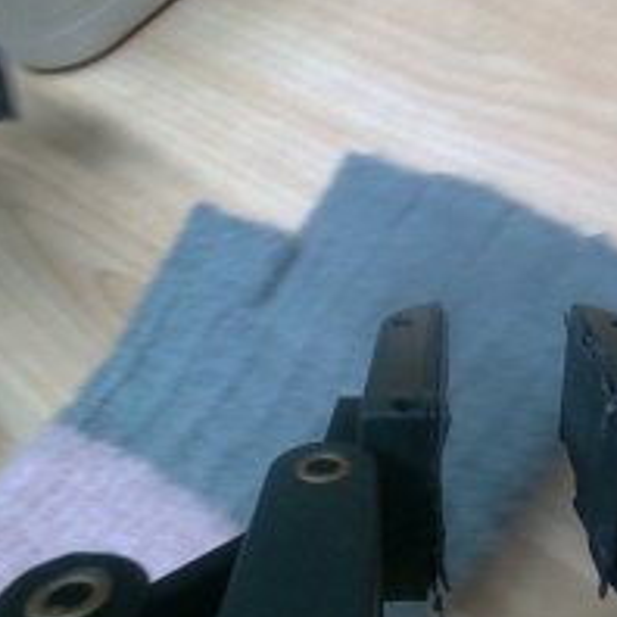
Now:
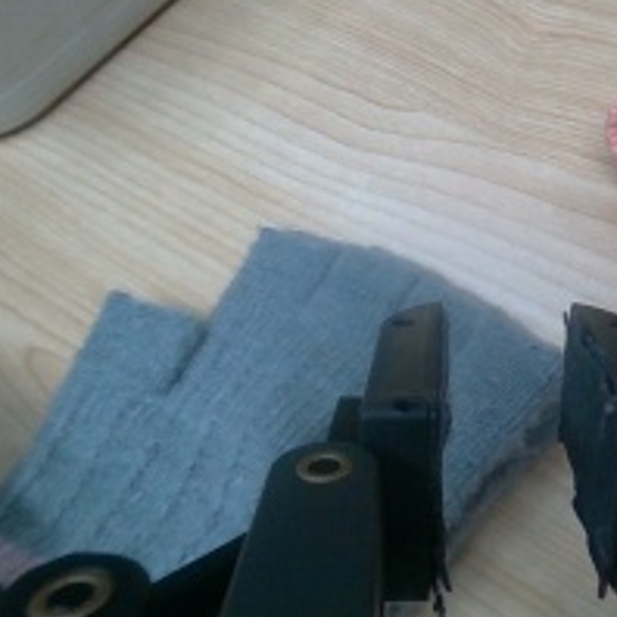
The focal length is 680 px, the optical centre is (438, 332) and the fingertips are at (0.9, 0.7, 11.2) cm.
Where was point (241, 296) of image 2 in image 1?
[332, 217]
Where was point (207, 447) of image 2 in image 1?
[307, 357]
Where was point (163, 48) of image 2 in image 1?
out of view
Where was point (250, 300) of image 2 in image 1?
[342, 221]
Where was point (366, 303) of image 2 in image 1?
[461, 228]
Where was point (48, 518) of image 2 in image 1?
[138, 421]
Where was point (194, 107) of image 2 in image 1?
[266, 46]
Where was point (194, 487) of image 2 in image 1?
[294, 396]
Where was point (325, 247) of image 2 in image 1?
[415, 174]
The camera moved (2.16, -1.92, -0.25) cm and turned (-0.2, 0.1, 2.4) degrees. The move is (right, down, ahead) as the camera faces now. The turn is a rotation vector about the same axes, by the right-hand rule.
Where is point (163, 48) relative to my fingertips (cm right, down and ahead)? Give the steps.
In image 1: out of view, so can't triangulate
Estimated depth ~ 25.7 cm
Right of the camera ~ -10.5 cm
Down from the camera ~ -10.9 cm
Offset = (right, down, depth) - fingertips = (-10.5, -10.9, 25.7) - (0.9, 0.7, 11.2) = (-11.4, -11.6, 14.5) cm
Is that point where the fingertips would close? no
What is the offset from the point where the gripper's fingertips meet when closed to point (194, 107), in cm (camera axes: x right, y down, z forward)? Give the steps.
In image 1: (266, 46)
Lens distortion: small
With the camera's turn undone = (266, 46) rotated by (0.2, -0.1, -2.4) degrees = (253, 51)
Shift in x = 253 - 194 = 59 px
Pixels from centre = 253 - 438 = -185 px
Depth = (focal length * move right - pixels from centre * move ahead) / shift = (680 * 2.16 - (-185) * (-0.25)) / 59 = (1468.8 - 46.25) / 59 = 1422.55 / 59 = 24.1 cm
Right of the camera = (x - centre x) * depth / focal length = (194 - 438) * 24.1 / 680 = -8.6 cm
Down from the camera = (y - centre y) * depth / focal length = (107 - 332) * 24.1 / 680 = -8.0 cm
Offset = (right, down, depth) - fingertips = (-8.6, -8.0, 24.1) - (0.9, 0.7, 11.2) = (-9.5, -8.7, 12.9) cm
Is that point where the fingertips would close? no
